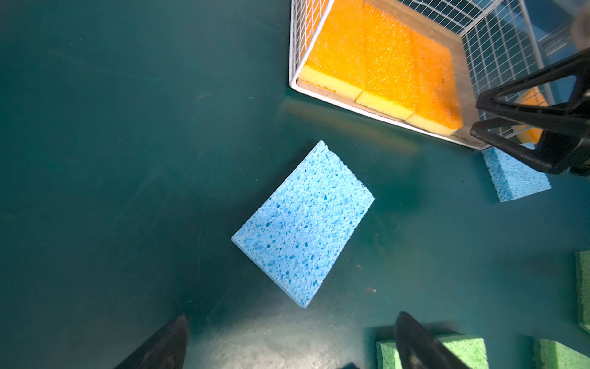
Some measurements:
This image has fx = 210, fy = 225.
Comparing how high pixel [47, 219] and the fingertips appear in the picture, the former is higher.
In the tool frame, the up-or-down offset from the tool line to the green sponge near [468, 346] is 0.11 meters down.
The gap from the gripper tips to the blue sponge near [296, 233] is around 0.08 meters.
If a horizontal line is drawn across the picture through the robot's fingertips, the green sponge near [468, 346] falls below it.
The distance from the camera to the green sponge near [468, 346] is 0.20 meters.
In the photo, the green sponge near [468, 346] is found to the right of the gripper.
